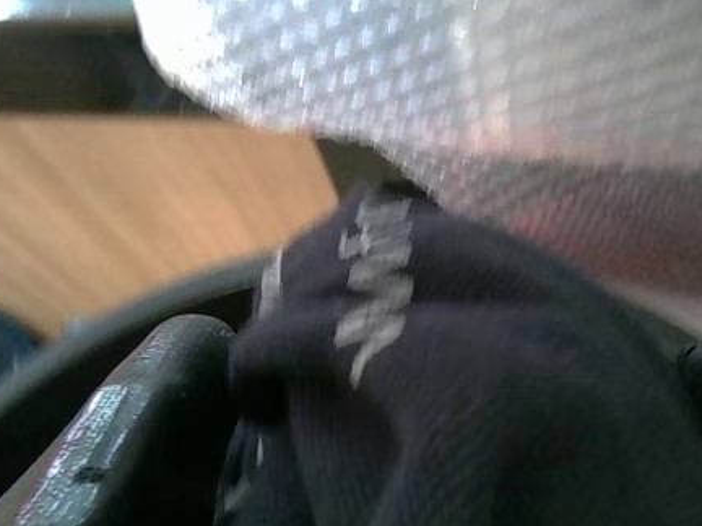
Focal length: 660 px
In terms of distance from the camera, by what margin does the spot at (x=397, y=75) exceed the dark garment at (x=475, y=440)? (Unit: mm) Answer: About 112 mm further away.
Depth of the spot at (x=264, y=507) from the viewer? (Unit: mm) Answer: Around 73 mm.
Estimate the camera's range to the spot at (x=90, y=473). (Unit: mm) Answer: I'd say 64 mm.
